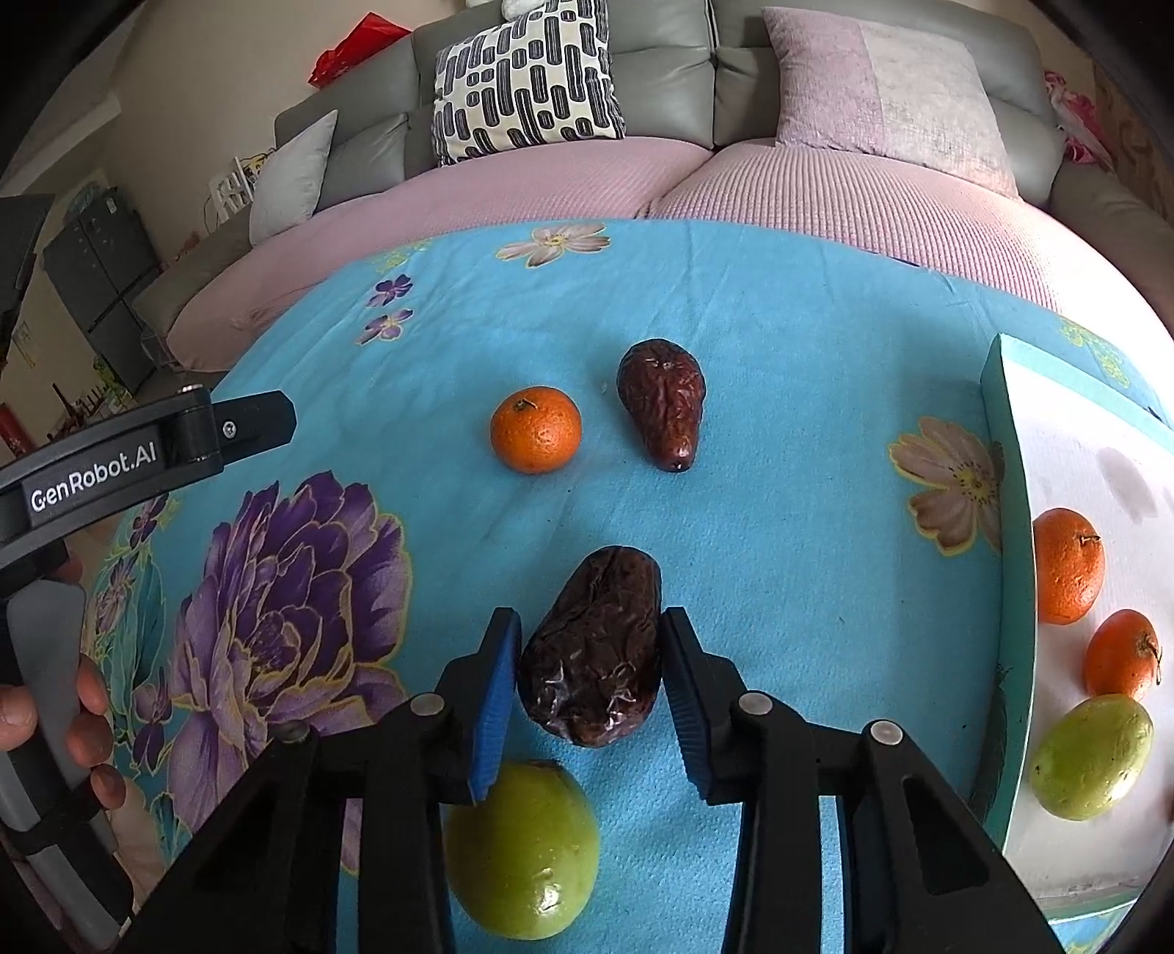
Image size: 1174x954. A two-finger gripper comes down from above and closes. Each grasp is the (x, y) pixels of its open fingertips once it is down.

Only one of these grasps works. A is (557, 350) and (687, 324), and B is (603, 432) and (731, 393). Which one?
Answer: B

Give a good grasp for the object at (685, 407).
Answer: [[595, 382], [740, 446]]

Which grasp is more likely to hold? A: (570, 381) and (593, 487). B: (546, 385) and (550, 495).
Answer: B

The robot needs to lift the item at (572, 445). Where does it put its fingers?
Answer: [[478, 451], [598, 417]]

